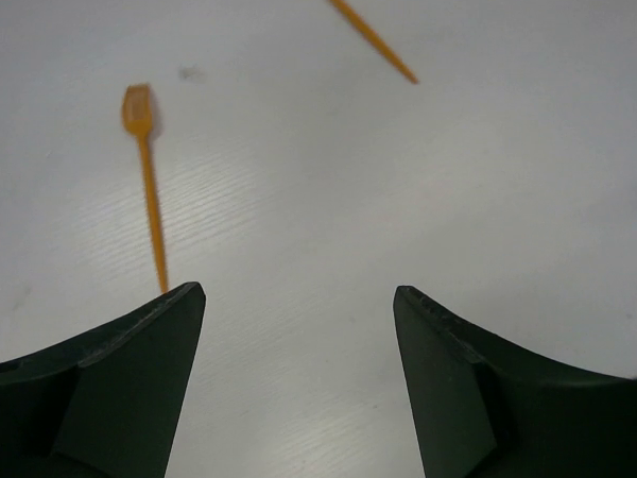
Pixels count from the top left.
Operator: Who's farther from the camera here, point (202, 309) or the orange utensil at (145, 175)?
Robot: The orange utensil at (145, 175)
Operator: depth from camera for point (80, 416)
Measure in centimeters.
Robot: 7.2 cm
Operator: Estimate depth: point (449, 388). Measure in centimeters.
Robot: 9.1 cm
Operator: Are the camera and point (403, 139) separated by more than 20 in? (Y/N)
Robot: N
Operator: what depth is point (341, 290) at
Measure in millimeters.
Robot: 335 mm
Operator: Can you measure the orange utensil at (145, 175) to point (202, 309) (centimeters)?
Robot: 21.9 cm
